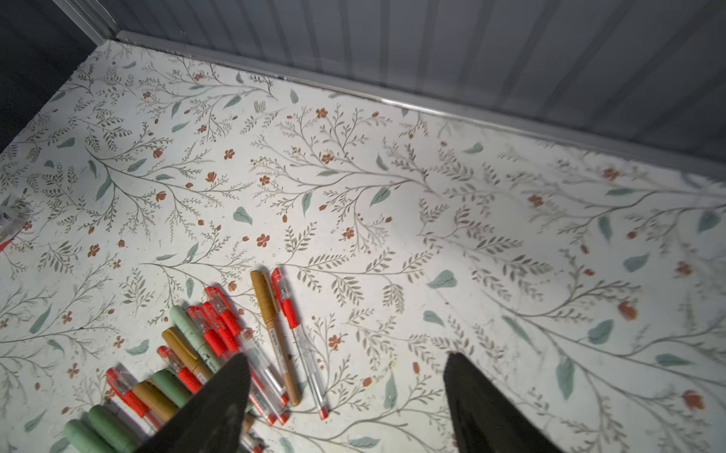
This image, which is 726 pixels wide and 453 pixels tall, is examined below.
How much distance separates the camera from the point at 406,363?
0.856ft

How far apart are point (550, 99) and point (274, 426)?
47.6 cm

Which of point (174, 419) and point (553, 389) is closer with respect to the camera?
point (174, 419)

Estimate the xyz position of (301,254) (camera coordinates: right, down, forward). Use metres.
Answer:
(-0.075, 0.032, 0.306)

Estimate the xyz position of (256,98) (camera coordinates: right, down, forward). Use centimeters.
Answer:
(-16.8, -18.7, 39.4)

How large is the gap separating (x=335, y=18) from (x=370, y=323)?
368 millimetres

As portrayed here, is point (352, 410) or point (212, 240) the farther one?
point (212, 240)

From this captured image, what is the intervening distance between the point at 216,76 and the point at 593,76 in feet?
1.720

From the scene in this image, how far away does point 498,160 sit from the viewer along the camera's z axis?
0.329 m

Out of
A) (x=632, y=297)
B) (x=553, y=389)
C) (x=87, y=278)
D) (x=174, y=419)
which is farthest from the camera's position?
(x=87, y=278)

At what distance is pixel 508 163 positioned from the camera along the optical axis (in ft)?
1.073

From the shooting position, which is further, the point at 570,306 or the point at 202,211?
the point at 202,211

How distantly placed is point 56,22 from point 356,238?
703 millimetres

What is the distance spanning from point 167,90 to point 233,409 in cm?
52.4

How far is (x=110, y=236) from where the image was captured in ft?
1.088

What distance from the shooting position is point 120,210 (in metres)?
0.343

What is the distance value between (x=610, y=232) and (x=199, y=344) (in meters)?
0.457

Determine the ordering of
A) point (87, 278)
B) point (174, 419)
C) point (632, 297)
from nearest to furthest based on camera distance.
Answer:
point (174, 419)
point (632, 297)
point (87, 278)

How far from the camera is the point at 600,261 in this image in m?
0.282

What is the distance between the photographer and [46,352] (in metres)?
0.286

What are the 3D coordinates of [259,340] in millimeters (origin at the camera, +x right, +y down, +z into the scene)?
(-114, 116, 278)

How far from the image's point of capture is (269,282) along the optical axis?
293 mm

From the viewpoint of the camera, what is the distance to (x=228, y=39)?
1.442 feet
